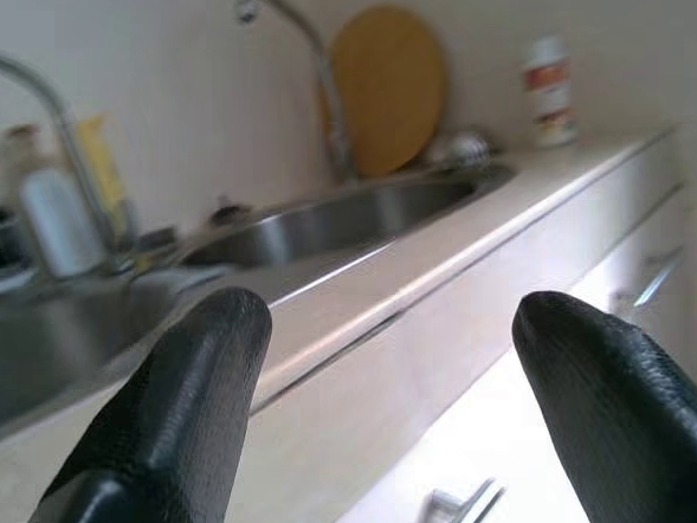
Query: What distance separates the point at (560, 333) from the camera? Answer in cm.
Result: 8.3 centimeters
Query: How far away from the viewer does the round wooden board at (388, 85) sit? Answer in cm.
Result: 85.8 centimeters
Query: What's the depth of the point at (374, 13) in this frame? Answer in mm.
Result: 858 millimeters
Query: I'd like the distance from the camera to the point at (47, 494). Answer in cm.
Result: 5.8 centimeters
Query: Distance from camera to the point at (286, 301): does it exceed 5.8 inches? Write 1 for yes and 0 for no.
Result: 1
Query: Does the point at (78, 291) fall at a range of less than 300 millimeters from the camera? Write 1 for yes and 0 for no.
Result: 0
